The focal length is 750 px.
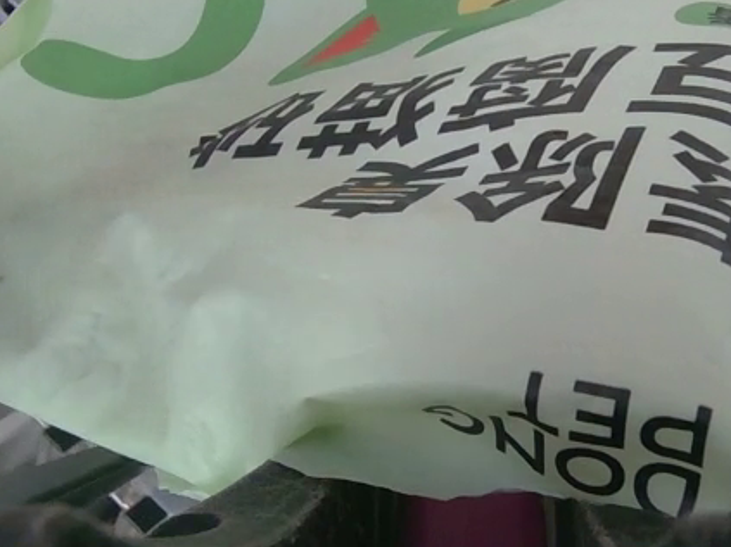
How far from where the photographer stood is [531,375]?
0.263 feet

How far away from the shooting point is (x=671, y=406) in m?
0.08

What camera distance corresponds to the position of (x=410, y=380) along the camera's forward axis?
0.277 ft

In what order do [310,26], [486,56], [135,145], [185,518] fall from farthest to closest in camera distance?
1. [310,26]
2. [135,145]
3. [486,56]
4. [185,518]

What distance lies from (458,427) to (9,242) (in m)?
0.10

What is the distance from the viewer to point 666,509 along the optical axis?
0.256 ft

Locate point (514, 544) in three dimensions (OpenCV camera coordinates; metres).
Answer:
(0.018, 0.033, 0.090)

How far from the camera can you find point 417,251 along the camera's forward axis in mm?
94

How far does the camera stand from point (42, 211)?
154mm

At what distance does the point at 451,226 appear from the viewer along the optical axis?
0.314 ft

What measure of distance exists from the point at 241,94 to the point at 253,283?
0.08m

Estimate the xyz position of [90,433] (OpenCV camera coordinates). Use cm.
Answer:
(-4.0, 2.4, 12.2)

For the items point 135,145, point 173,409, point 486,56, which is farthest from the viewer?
point 135,145

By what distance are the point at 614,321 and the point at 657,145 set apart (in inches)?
1.33

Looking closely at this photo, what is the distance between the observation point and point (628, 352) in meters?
0.08

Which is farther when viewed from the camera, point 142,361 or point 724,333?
point 142,361

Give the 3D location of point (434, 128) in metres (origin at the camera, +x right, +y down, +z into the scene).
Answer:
(0.011, -0.023, 0.121)

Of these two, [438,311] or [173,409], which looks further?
[173,409]

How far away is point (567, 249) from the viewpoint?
8.9cm

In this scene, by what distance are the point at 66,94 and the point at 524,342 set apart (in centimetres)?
14.2

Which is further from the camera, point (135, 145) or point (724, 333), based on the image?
point (135, 145)
